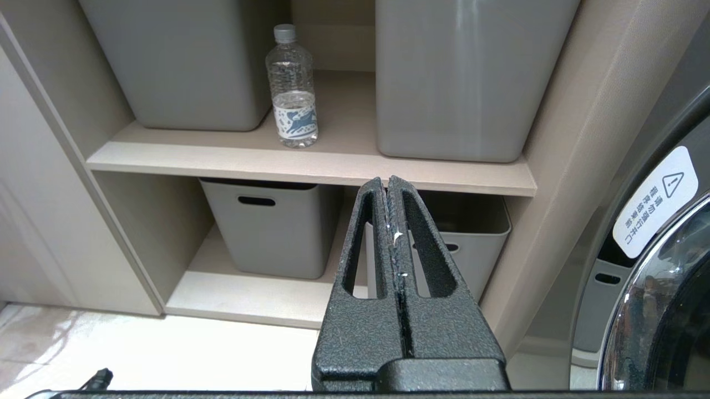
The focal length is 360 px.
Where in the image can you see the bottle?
[293, 88]

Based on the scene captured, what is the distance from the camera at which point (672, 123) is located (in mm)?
273

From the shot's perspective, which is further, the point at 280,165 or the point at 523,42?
the point at 280,165

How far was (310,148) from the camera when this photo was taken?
60.8cm

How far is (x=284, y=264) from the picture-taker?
863 millimetres

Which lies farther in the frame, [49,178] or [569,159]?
[49,178]

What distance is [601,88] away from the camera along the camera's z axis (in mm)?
378

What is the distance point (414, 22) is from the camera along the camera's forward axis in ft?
1.409

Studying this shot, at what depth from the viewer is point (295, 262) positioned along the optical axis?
85.1 centimetres

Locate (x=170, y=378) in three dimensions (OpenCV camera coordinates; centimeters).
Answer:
(-38.8, 38.2, 73.6)

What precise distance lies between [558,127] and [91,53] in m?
0.723

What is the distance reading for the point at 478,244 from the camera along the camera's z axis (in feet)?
2.040

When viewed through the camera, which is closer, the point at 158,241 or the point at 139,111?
the point at 139,111

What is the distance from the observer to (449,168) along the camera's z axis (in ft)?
1.845

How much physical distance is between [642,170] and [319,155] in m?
0.428

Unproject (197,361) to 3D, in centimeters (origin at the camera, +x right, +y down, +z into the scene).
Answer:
(-34.2, 35.8, 76.2)

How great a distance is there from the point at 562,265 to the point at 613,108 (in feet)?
0.861

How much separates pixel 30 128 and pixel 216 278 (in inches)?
19.65
